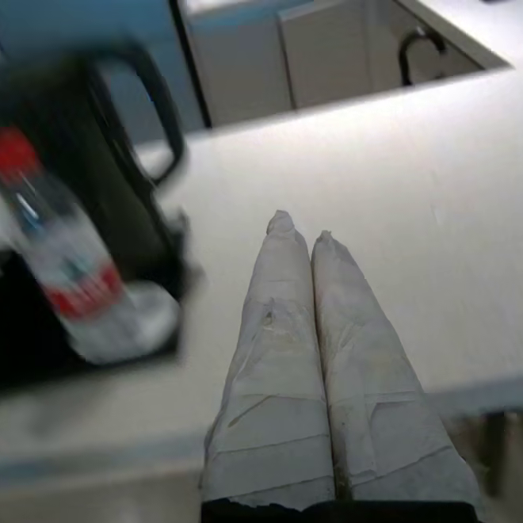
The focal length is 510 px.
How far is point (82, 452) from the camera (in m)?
0.407
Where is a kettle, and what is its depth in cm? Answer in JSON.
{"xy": [43, 96], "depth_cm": 41.5}
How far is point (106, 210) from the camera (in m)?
0.488
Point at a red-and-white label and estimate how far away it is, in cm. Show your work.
Location: (82, 299)
Edges: (54, 307), (121, 281)
Span in pixels = sqrt((121 - 54)**2 + (307 - 281)**2) = 72 px
True span ~ 5.9 cm
Depth = focal length * true span / span in pixels = 510 * 5.9 / 72 = 41.8 cm
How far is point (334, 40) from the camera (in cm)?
186.3
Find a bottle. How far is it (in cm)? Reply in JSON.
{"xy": [116, 315], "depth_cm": 45.2}
